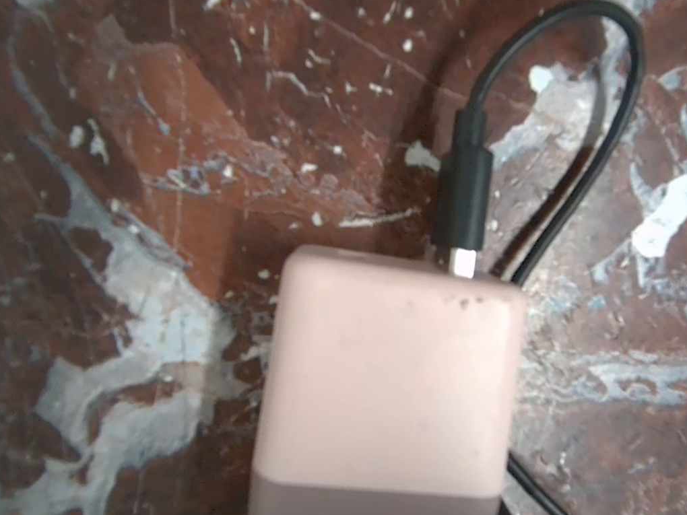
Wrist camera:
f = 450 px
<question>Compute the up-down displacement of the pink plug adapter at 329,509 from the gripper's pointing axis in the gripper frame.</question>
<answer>2.6 centimeters up</answer>
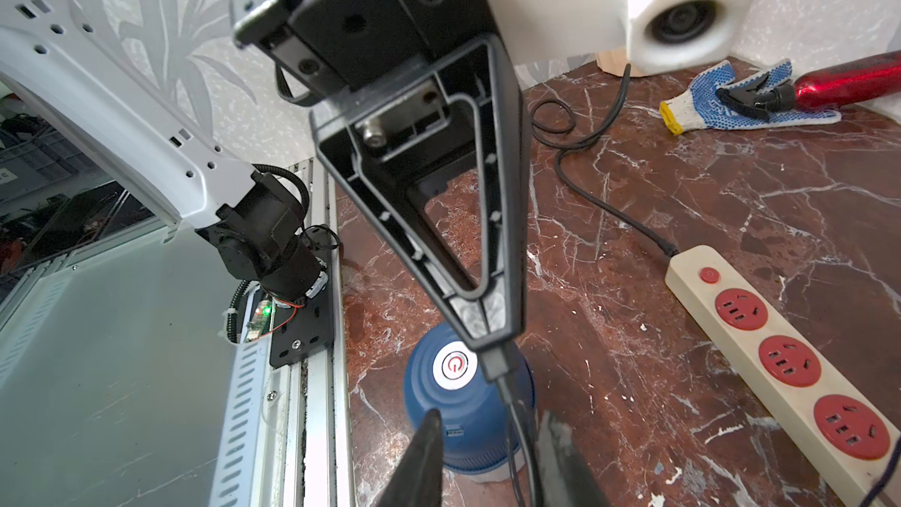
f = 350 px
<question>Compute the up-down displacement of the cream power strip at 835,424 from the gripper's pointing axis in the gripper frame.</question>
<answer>12.7 centimeters down</answer>
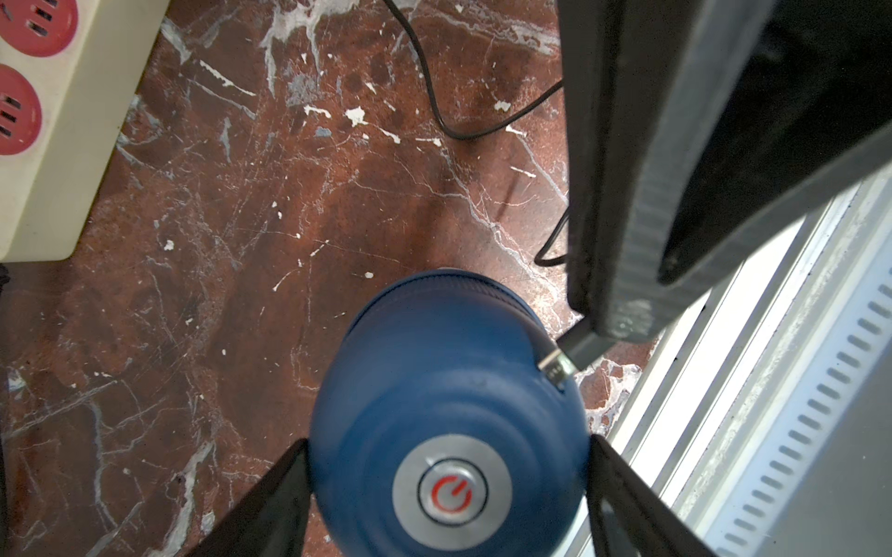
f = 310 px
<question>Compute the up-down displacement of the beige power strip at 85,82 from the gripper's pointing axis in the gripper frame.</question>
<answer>9.9 centimeters up</answer>
